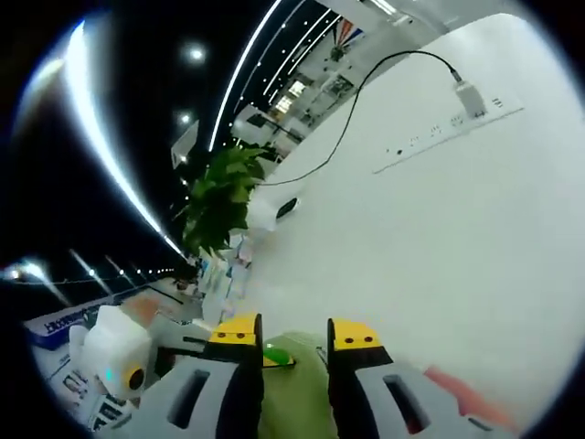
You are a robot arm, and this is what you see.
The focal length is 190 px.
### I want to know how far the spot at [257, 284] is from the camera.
531 millimetres.

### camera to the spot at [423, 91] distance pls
287 millimetres.

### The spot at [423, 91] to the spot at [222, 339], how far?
503 millimetres.

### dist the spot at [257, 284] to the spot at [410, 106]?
601 millimetres.

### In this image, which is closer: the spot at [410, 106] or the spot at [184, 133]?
The spot at [410, 106].

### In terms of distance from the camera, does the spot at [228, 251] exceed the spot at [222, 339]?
Yes.

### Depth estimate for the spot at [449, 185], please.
175 millimetres.

